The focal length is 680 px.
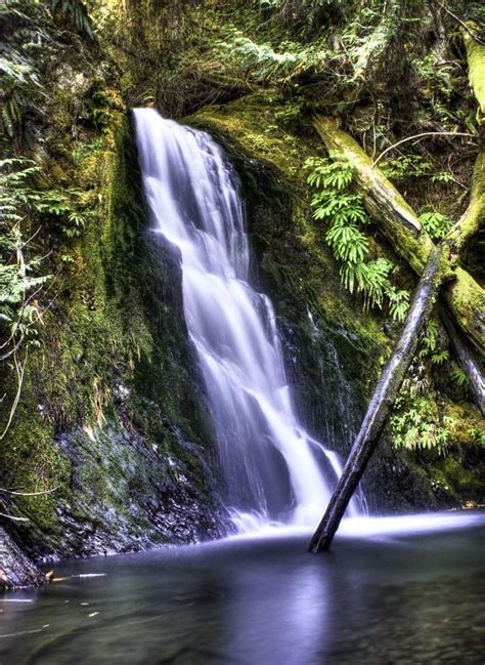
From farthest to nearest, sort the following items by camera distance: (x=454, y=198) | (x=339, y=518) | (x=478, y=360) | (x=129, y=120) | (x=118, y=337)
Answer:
(x=454, y=198) > (x=129, y=120) > (x=478, y=360) > (x=118, y=337) > (x=339, y=518)

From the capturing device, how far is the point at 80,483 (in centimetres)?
580

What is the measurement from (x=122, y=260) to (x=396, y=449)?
166 inches

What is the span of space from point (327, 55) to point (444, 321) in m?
5.13

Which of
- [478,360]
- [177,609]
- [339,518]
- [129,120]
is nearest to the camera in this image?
[177,609]

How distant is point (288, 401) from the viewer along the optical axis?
831 centimetres

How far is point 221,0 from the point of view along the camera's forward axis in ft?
45.4

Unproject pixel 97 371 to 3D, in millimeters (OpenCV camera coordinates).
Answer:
(-1396, 375, 6512)

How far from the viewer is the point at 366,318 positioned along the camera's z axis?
980 centimetres

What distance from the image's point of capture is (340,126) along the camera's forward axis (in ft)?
38.0

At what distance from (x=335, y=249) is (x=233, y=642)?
7.29m

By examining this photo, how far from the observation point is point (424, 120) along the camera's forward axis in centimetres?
1202

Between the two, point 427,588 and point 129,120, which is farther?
point 129,120

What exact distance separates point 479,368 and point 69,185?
5.31 meters

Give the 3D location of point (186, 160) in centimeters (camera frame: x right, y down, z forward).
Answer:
(-82, -252, 990)

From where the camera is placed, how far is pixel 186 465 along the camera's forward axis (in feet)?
21.5

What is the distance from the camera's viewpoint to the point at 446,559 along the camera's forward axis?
16.6 ft

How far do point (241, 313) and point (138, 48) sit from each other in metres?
7.43

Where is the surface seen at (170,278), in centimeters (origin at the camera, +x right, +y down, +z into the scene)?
(-83, -62, 773)

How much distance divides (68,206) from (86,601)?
14.9ft

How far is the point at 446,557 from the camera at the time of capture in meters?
5.17

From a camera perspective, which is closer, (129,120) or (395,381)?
(395,381)

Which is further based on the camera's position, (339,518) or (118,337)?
(118,337)
